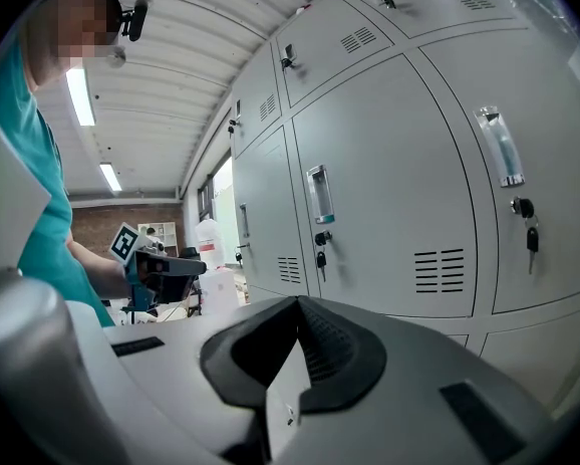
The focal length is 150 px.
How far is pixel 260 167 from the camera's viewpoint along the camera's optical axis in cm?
39.9

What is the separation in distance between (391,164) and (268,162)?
0.29 m

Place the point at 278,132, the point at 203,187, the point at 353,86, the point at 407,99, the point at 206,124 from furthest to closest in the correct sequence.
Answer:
the point at 203,187 → the point at 206,124 → the point at 278,132 → the point at 353,86 → the point at 407,99

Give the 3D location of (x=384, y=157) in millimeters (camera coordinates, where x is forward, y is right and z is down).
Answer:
(185, 140, -110)

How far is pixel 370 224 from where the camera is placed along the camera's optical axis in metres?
0.21

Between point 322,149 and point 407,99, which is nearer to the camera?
point 407,99

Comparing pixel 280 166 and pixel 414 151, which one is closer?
pixel 414 151

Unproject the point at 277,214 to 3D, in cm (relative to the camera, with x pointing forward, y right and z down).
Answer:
(36.6, -3.1, -4.4)

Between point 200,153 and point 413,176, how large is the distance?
3.02 meters

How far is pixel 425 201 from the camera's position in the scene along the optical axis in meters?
0.15

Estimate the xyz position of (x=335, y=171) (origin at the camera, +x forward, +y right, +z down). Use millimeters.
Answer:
(246, 80, -107)

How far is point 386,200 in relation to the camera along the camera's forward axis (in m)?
0.19

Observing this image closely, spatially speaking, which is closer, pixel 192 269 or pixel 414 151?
pixel 414 151

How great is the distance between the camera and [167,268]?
8.93 inches

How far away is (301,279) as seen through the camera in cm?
33.2

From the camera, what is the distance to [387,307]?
0.20 metres

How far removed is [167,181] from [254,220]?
175.35 inches

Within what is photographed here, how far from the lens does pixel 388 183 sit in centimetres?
18.7

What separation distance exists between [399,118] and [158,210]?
17.307 feet

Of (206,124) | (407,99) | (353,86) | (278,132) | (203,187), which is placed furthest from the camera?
(203,187)

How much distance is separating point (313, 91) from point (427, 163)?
273mm

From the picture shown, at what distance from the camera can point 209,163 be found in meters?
2.50

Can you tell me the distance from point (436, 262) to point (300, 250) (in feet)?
0.80
